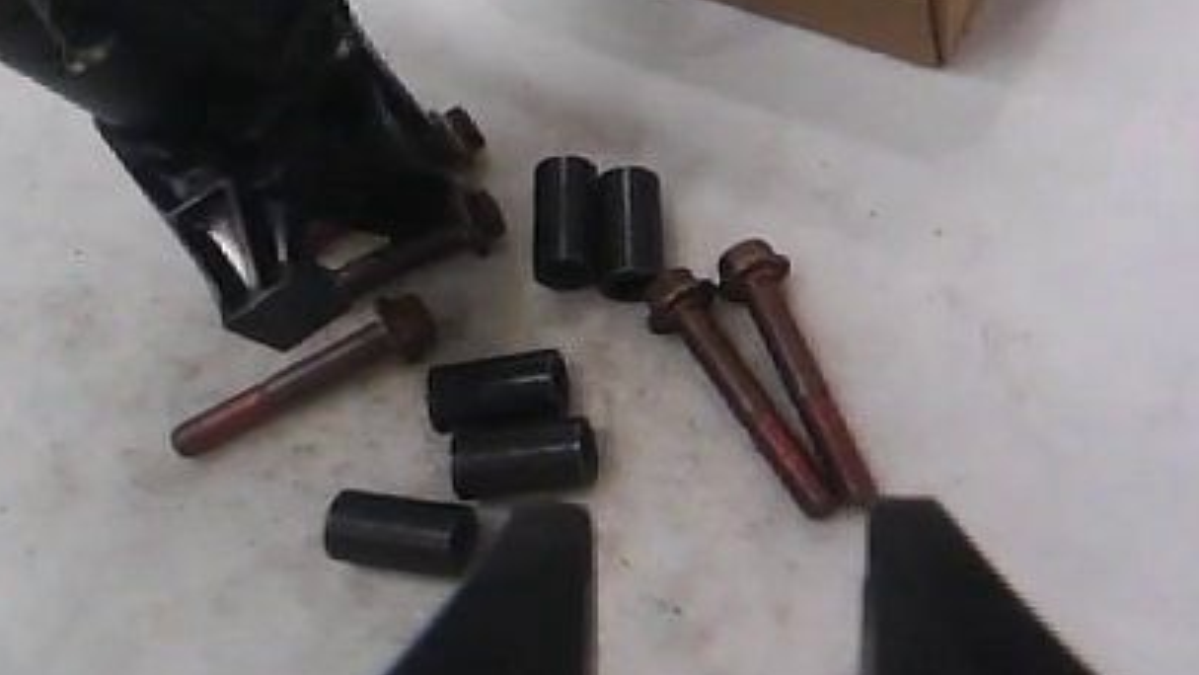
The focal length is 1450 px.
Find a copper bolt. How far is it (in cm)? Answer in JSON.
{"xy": [759, 267], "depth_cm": 37.7}
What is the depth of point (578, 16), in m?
0.446
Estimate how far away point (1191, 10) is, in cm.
40.7
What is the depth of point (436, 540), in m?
0.354
